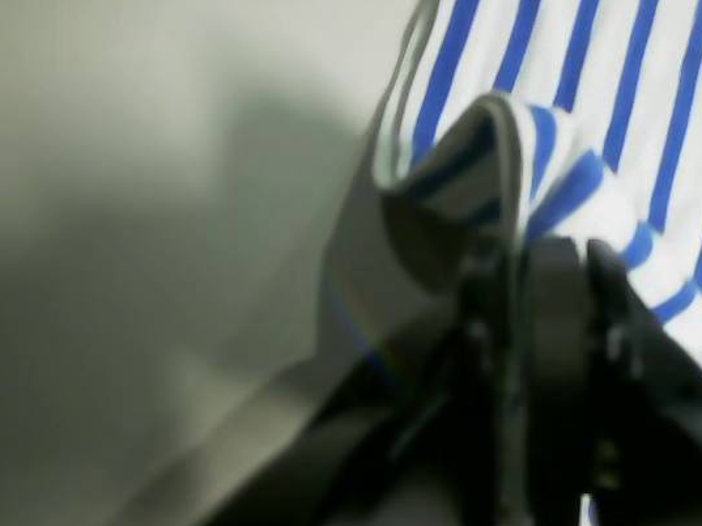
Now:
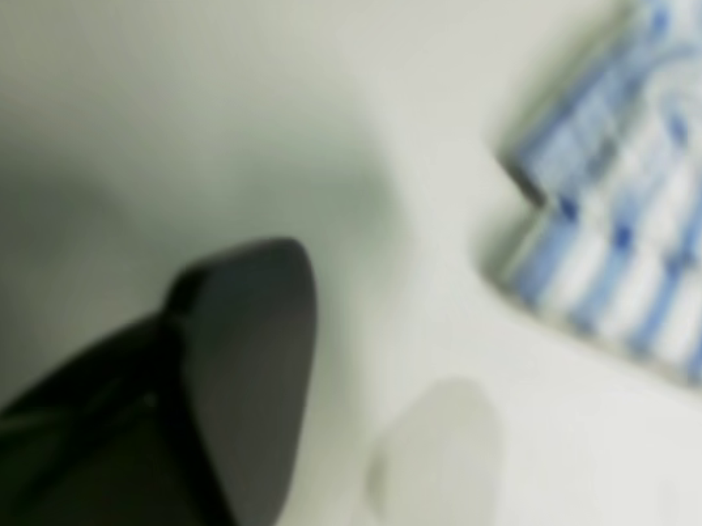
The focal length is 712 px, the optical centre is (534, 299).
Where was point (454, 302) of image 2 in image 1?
[375, 35]
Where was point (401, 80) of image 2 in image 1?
out of view
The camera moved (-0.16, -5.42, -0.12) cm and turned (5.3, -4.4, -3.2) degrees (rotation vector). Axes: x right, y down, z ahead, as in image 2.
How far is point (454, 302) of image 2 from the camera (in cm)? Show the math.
In image 1: (375, 35)
Lens distortion: small
With the camera's turn undone = (375, 35) rotated by (-5.3, 4.4, 3.2) degrees = (448, 104)
Disparity in y = 104 - 302 = -198 px
Pixels from centre = 104 - 299 = -195 px
Depth = (focal length * move down - pixels from centre * move ahead) / disparity = (712 * (-5.42) - (-195) * (-0.12)) / (-198) = (-3859.04 - 23.4) / (-198) = -3882.44 / (-198) = 19.6 cm
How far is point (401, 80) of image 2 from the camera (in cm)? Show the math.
In image 1: out of view, so can't triangulate
Estimated depth ~ 20.8 cm
